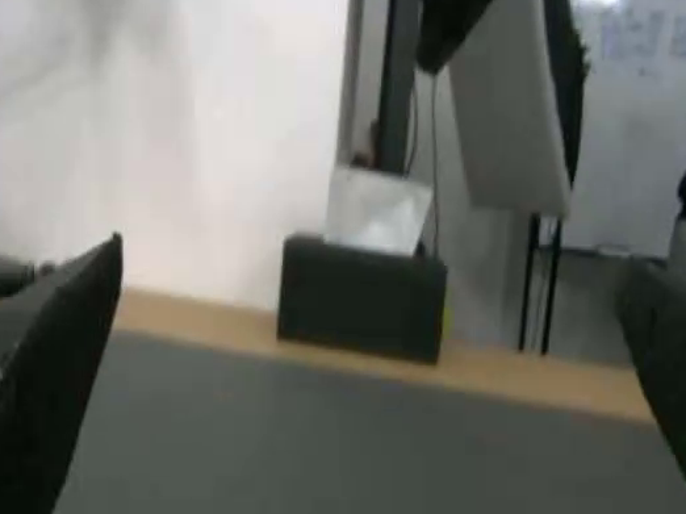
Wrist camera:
The point at (490, 400) is at a depth of 0.668 m.
The difference in camera distance, the point at (525, 320) minus the point at (47, 19), is 2.022 m.
The distance from the camera to the point at (337, 413) is 0.567 m.
